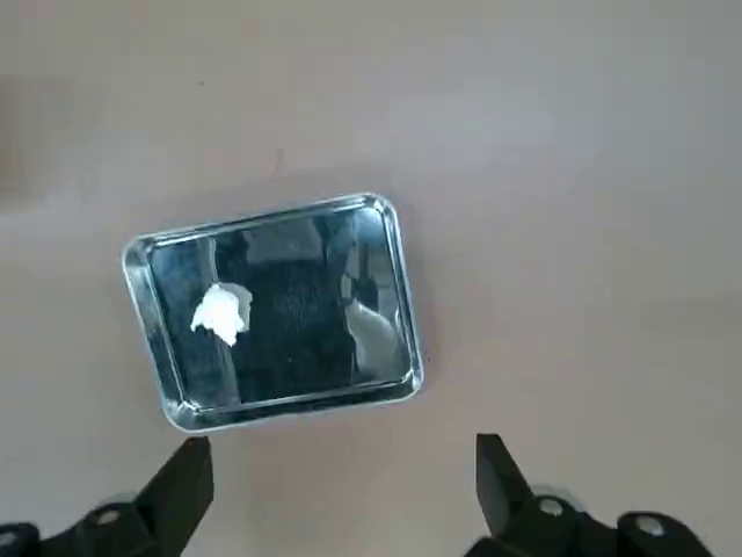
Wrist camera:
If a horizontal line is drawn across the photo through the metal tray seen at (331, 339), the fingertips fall below it.
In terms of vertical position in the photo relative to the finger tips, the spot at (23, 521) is further down.
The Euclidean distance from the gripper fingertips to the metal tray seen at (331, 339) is 290 millimeters.
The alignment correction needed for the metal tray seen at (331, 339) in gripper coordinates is 33 millimeters to the left and 37 millimeters down.
